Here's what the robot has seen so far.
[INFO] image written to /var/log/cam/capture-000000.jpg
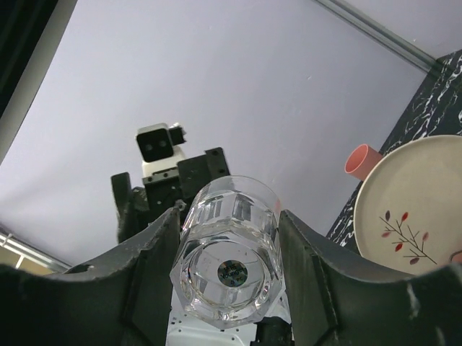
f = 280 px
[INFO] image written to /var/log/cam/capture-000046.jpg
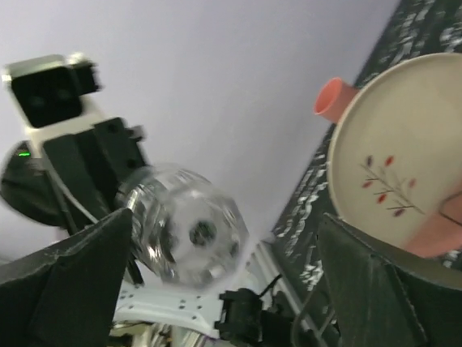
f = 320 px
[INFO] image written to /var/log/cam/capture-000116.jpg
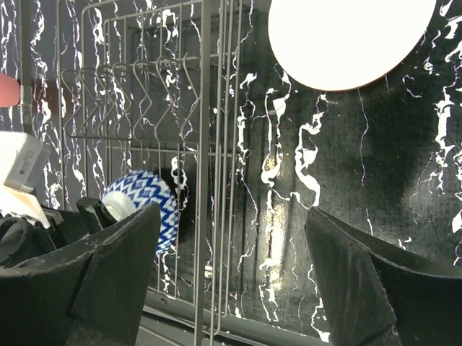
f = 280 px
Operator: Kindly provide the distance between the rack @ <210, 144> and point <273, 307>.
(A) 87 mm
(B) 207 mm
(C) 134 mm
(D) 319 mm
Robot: B
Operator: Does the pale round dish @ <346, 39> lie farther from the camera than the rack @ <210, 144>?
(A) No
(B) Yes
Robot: A
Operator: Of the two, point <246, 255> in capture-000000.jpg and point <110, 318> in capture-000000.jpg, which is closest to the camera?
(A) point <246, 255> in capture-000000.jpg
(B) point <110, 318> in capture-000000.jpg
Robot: B
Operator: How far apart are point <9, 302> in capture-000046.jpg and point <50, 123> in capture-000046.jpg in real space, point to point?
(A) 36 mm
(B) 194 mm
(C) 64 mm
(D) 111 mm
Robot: B
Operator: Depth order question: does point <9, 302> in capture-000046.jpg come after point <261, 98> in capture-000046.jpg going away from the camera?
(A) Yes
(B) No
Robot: B
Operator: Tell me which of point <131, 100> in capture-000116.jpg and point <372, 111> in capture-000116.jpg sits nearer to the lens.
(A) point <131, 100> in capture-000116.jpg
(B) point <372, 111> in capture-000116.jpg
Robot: B
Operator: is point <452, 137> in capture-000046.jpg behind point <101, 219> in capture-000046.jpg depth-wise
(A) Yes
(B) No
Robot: A
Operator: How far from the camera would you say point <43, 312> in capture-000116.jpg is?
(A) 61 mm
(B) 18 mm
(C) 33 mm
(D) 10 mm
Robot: A
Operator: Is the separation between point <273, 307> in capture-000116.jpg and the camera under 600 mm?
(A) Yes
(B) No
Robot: A
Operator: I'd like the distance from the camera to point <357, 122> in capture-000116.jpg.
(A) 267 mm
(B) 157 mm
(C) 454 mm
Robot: A
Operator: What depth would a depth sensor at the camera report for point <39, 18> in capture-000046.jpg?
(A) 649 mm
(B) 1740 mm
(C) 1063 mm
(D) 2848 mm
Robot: A
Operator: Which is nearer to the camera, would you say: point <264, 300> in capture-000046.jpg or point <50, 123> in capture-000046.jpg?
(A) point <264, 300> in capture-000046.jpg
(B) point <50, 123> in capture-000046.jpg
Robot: B
